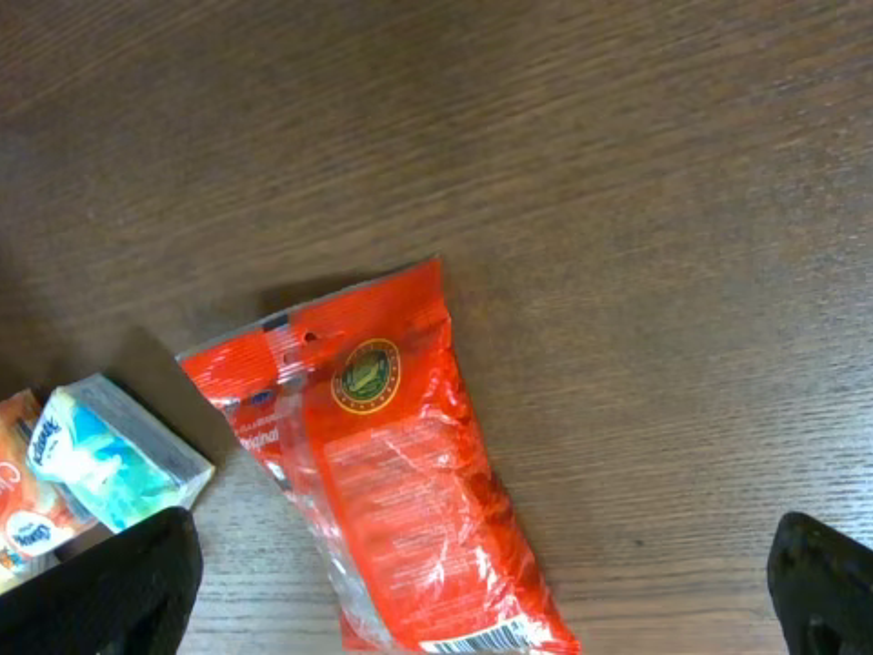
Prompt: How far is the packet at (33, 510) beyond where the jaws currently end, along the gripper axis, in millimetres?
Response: 147 millimetres

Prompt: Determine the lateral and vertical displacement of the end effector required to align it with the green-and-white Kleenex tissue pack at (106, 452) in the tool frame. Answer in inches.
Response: 6.6 inches left, 3.4 inches down

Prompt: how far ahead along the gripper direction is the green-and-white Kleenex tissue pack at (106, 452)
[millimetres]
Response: 139 millimetres

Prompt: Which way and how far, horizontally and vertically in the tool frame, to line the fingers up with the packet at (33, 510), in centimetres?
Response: 21.9 centimetres left, 12.8 centimetres down

